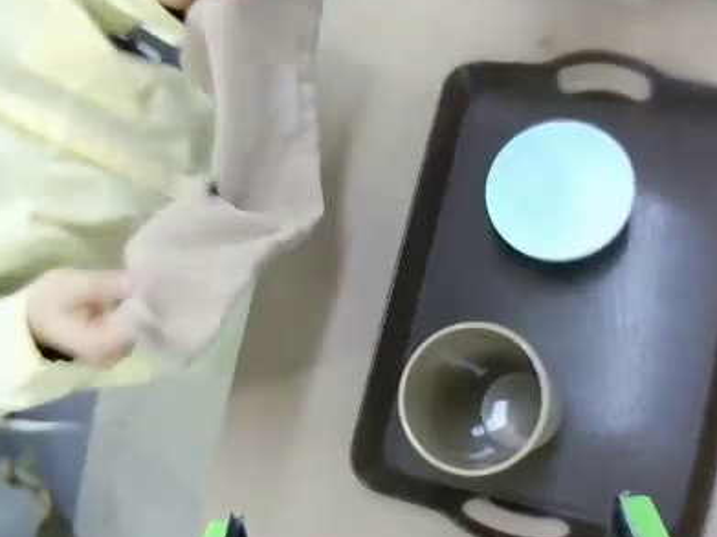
Q1. Could you check which is nearer to the camera, the point at column 303, row 332 or the point at column 33, row 121? Tell me briefly.
A1. The point at column 33, row 121, it seems.

Q2. Measure how far the point at column 549, row 514 and the tan cup at pixel column 479, row 394 are from each other. Tell me briefly.
A2. Somewhere around 0.109 m.

Q3. How far away does the tan cup at pixel column 479, row 394 sit from the point where this was shot? Tell me briefly.
A3. Its depth is about 0.499 m.

